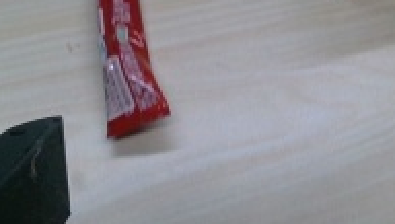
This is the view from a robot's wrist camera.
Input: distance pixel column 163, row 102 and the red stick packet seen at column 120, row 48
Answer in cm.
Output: About 3.4 cm
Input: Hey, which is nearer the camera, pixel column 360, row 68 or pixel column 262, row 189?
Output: Pixel column 262, row 189
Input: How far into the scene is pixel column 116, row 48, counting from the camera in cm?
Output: About 19.5 cm
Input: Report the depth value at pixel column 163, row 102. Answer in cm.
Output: About 18.0 cm
